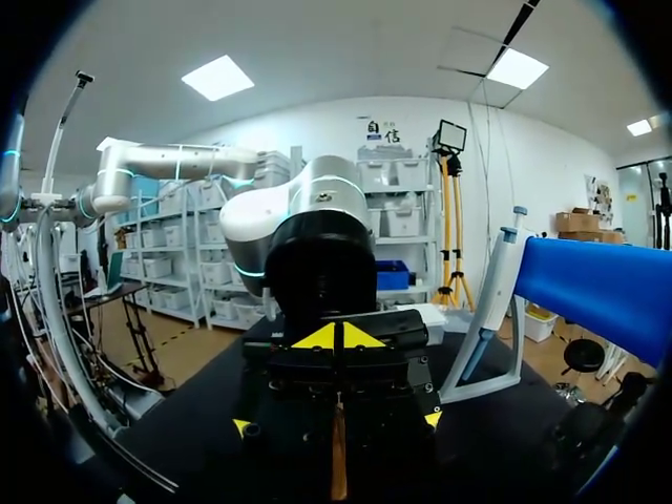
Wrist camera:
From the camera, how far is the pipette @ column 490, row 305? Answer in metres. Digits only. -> 0.20
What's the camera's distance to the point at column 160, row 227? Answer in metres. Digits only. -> 2.58
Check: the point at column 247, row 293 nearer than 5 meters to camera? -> yes
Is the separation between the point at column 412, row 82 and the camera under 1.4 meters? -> no
